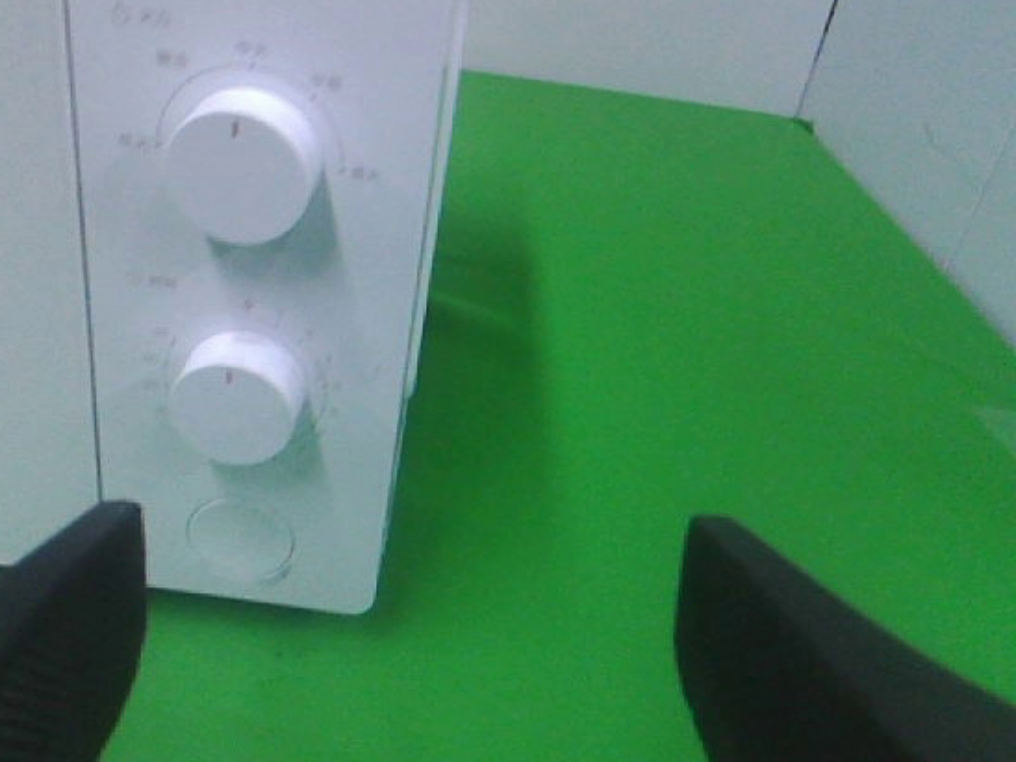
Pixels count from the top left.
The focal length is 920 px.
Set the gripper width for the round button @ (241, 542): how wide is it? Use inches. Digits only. 1.4
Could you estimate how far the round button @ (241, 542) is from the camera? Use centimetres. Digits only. 30.7
